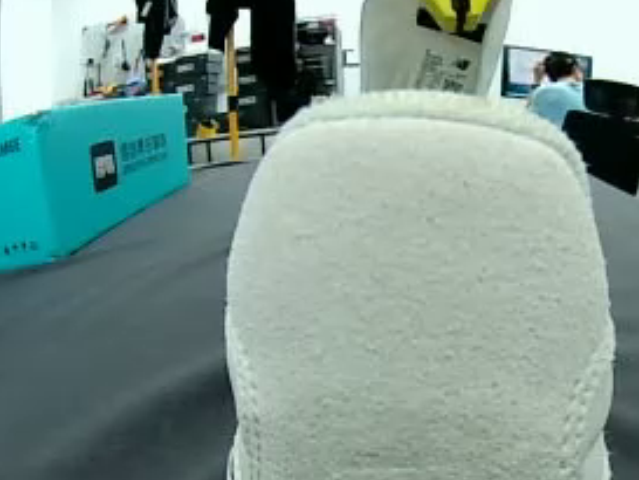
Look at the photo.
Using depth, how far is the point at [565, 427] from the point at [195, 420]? 17.0 centimetres
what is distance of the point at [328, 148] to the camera 6.0 centimetres
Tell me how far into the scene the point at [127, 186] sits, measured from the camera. 62.0 centimetres
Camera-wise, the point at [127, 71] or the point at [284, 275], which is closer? the point at [284, 275]
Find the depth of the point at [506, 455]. 5.3 centimetres
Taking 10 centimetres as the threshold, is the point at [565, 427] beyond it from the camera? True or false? false
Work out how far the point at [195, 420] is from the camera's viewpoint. 19.2 centimetres
